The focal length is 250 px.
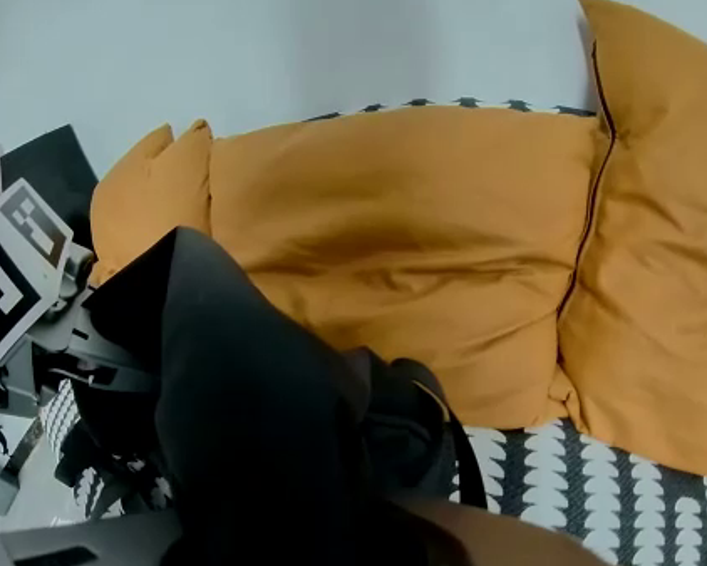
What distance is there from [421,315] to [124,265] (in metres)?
0.623

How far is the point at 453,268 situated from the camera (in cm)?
23.4

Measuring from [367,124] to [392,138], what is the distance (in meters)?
0.036

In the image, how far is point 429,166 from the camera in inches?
9.12

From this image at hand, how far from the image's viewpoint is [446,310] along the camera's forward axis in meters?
0.224

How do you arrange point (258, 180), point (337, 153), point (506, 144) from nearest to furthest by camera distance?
point (506, 144) < point (337, 153) < point (258, 180)

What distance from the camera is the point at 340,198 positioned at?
0.258 meters

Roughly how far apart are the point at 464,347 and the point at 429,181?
15.2 cm

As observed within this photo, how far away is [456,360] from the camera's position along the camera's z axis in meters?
0.211

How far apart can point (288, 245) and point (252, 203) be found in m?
0.083

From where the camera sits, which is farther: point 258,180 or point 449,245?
point 258,180

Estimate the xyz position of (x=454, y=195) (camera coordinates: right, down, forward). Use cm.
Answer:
(9.0, -8.1, 22.6)

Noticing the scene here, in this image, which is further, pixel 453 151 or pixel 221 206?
pixel 221 206

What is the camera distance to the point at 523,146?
21.4 cm

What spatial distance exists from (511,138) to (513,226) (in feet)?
0.284

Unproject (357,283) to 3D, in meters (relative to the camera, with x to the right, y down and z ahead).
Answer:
(0.004, 0.001, 0.265)

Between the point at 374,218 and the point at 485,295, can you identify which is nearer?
the point at 485,295

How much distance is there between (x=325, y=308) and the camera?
0.862 feet

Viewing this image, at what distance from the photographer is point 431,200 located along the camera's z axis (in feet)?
0.759

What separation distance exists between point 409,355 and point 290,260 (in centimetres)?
16.7

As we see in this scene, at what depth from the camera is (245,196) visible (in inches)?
12.35

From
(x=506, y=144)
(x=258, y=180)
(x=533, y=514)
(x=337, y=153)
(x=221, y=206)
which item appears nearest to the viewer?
(x=533, y=514)

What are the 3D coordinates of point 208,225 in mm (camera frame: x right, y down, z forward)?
(-237, -106, 392)
